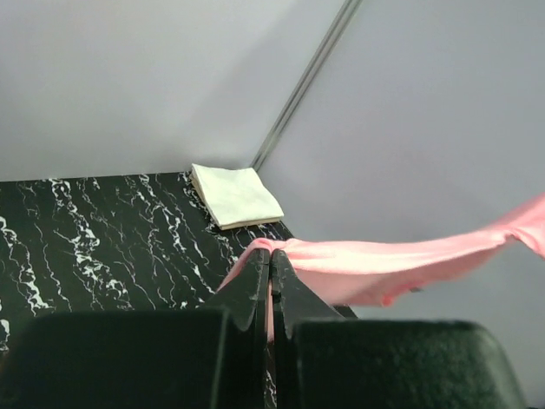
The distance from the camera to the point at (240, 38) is 814 millimeters.
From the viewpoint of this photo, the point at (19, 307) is 572 millimeters away.
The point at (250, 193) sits 1073 millimeters from the camera.
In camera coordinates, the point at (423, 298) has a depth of 899 millimeters.
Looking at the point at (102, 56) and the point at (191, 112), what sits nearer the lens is the point at (102, 56).
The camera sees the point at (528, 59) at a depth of 697 millimeters.
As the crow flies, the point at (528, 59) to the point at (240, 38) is 627 millimeters.
